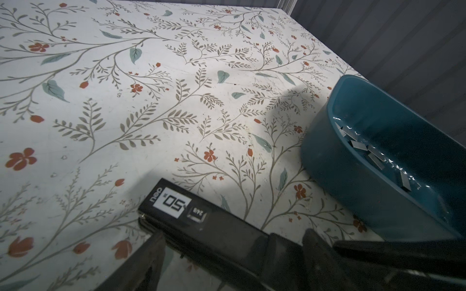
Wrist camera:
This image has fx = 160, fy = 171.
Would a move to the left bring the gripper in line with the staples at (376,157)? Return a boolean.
False
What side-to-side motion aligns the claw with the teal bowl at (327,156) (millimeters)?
Right 93mm
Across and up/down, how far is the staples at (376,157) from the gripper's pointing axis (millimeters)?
Right 214mm, then down 35mm
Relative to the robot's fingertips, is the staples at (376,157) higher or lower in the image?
Higher
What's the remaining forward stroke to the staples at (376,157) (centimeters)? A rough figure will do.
Roughly 14cm
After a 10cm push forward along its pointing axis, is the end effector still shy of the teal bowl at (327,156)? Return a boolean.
False
